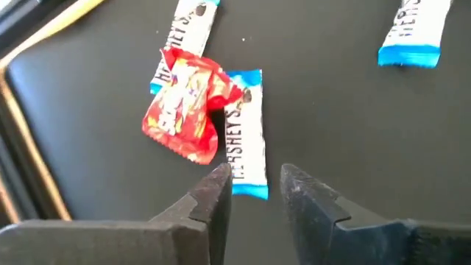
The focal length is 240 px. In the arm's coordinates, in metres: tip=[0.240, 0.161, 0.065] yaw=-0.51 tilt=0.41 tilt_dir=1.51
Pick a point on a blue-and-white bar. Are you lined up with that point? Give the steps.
Blue-and-white bar: at (245, 152)
Spot straight below the gripper: (268, 161)
Gap right in the image: about -0.017 m
Gap up in the image: about 0.008 m
Image right, in the arm's axes = (cos(yaw), sin(yaw)) = (cos(-0.51), sin(-0.51)) = (0.873, -0.488)
Image up, in the arm's axes = (-sin(yaw), cos(yaw)) = (0.488, 0.873)
Move = gap right * image right + gap up * image up = -0.017 * (0.873, -0.488) + 0.008 * (0.488, 0.873) = (-0.011, 0.015) m
New position = tip + move = (0.240, 0.161) + (-0.011, 0.015) = (0.229, 0.176) m
Length of the move = sqrt((-0.011)^2 + 0.015^2) = 0.019 m
Lined up (within 0.02 m)? 0.019 < 0.02, so yes
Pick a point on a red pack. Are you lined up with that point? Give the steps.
Red pack: at (188, 107)
Spot straight below the gripper: (268, 161)
Gap right in the image: about -0.056 m
Gap up in the image: about 0.040 m
Image right, in the arm's axes = (cos(yaw), sin(yaw)) = (cos(-0.51), sin(-0.51)) = (0.873, -0.488)
Image up, in the arm's axes = (-sin(yaw), cos(yaw)) = (0.488, 0.873)
Move = gap right * image right + gap up * image up = -0.056 * (0.873, -0.488) + 0.040 * (0.488, 0.873) = (-0.029, 0.062) m
New position = tip + move = (0.240, 0.161) + (-0.029, 0.062) = (0.211, 0.223) m
Length of the move = sqrt((-0.029)^2 + 0.062^2) = 0.068 m
Lined up (within 0.02 m)? 0.068 >= 0.02, so no
